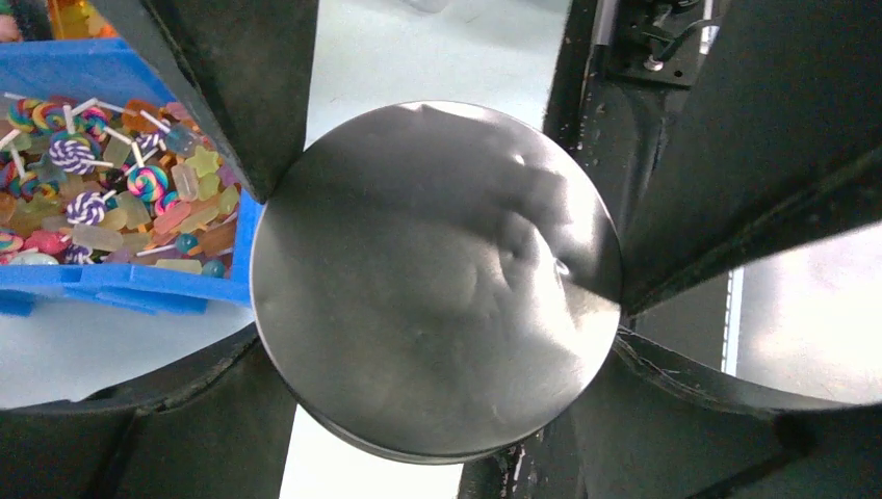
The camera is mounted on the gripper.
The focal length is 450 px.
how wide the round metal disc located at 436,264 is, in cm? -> 7.8 cm
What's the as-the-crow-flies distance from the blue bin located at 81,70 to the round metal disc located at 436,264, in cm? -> 31.0 cm
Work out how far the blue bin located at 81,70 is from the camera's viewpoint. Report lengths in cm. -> 27.5 cm
